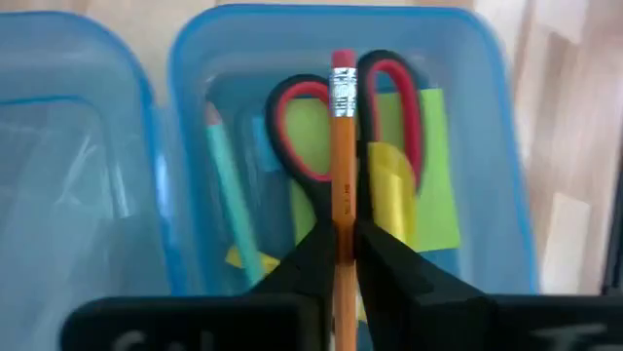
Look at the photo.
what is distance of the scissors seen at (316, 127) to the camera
5.4 inches
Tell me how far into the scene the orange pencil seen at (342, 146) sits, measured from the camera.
3.7 inches
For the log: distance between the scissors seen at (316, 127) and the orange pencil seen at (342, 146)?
1.8 inches
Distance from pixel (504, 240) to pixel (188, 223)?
6.4 inches
